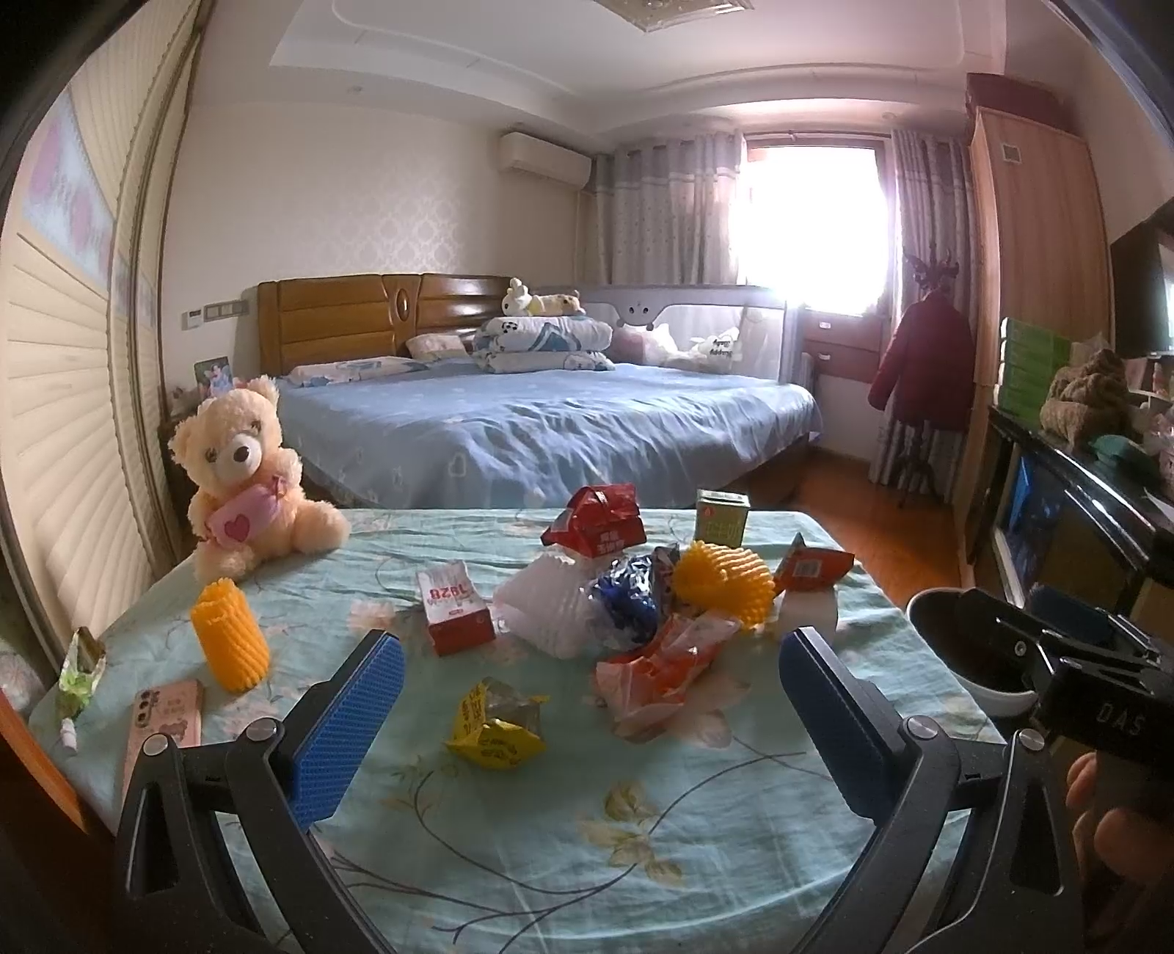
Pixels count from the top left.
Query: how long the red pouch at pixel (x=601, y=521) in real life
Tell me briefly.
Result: 3.4 inches, roughly.
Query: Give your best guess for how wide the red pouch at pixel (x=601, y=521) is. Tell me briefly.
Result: The red pouch at pixel (x=601, y=521): about 2.4 inches.
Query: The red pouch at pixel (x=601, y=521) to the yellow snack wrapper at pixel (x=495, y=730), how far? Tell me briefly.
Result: My estimate is 8.1 inches.
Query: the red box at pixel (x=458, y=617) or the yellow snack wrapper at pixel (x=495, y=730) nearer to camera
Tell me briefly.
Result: The yellow snack wrapper is nearer.
